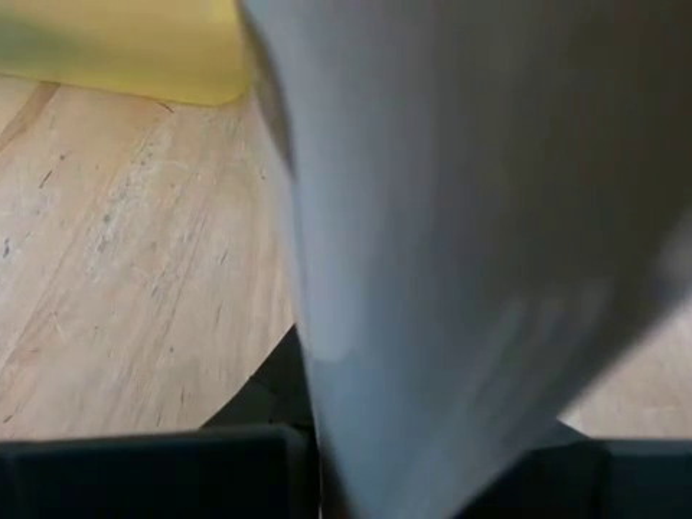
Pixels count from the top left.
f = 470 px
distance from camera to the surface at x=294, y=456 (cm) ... 4
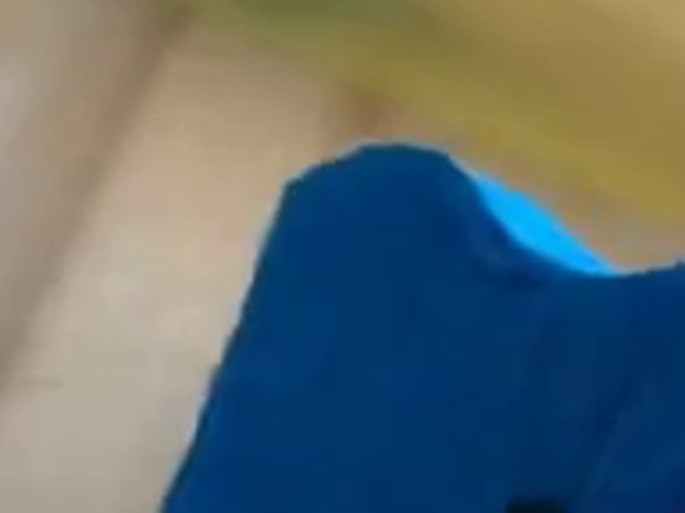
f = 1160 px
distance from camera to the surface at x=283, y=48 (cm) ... 27
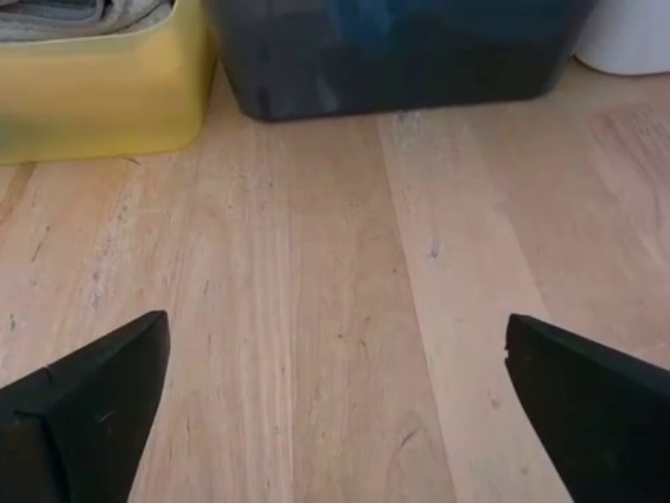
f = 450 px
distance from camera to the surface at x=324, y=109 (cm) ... 24
